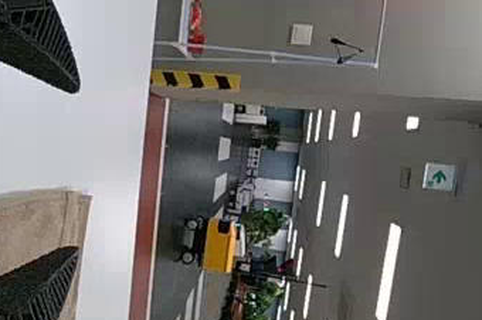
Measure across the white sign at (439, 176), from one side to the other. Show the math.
Real size ≈ 20.9 cm
Edges: (438, 188), (441, 164)
Apparent size = √((441 - 438)² + (188 - 164)²) = 24 px
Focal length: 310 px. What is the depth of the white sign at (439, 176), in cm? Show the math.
Distance = focal length · real size / apparent size = 310 · 20.9 / 24 = 270.0 cm
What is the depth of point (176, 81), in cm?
216.7
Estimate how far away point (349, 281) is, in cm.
528.2
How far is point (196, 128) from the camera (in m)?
4.468
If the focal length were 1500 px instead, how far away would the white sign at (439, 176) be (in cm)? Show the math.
Distance = focal length · real size / apparent size = 1500 · 20.9 / 24 = 1306.2 cm
